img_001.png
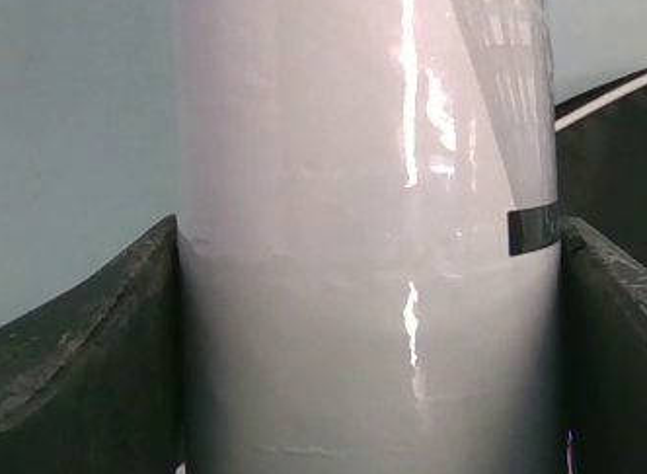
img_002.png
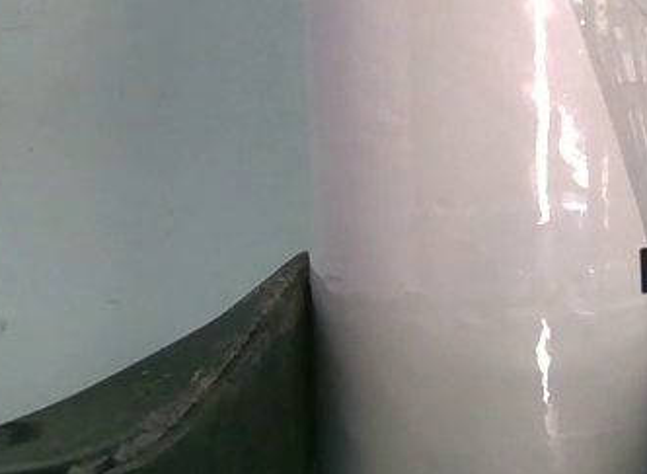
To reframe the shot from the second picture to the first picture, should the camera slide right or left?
right
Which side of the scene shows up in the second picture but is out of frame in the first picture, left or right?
left
